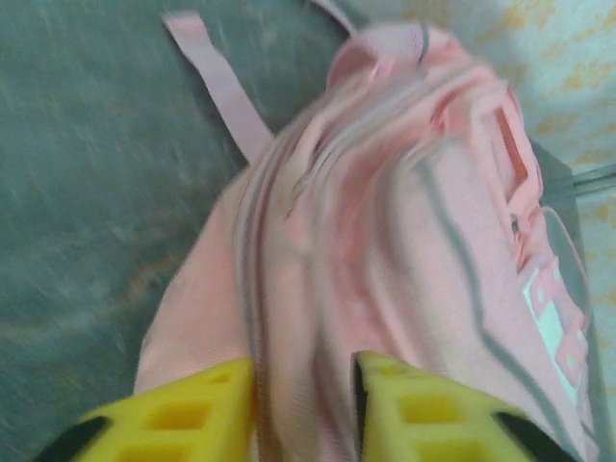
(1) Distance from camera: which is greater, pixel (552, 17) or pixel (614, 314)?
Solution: pixel (614, 314)
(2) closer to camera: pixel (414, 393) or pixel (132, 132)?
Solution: pixel (414, 393)
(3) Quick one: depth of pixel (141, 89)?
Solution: approximately 21.4 cm
